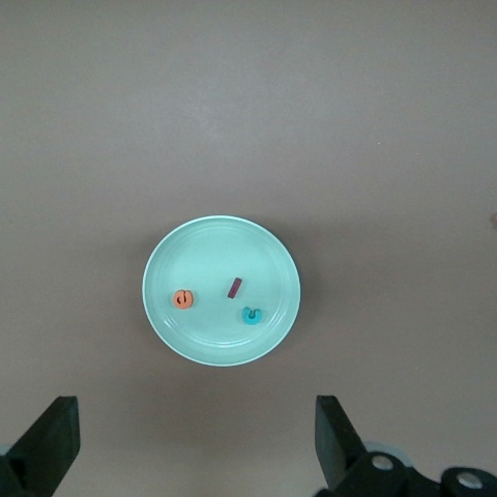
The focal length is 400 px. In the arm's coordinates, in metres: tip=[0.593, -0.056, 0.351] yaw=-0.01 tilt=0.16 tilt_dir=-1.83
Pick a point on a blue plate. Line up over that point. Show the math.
Blue plate: at (212, 251)
Where the gripper would land: (226, 235)
Error right in the picture: about -0.018 m
Error up in the picture: about -0.021 m
Picture right, in the arm's axes = (cos(yaw), sin(yaw)) = (cos(-0.01), sin(-0.01)) = (1.000, -0.010)
Picture up, in the arm's axes = (-sin(yaw), cos(yaw)) = (0.010, 1.000)
Move = error right * picture right + error up * picture up = -0.018 * (1.000, -0.010) + (-0.021) * (0.010, 1.000) = (-0.018, -0.021) m
Target = tip + move = (0.593, -0.056) + (-0.018, -0.021) = (0.575, -0.077) m
Distance to move = sqrt((-0.018)^2 + (-0.021)^2) = 0.028 m
Lined up before the move (within 0.02 m)? 0.028 >= 0.02, so no
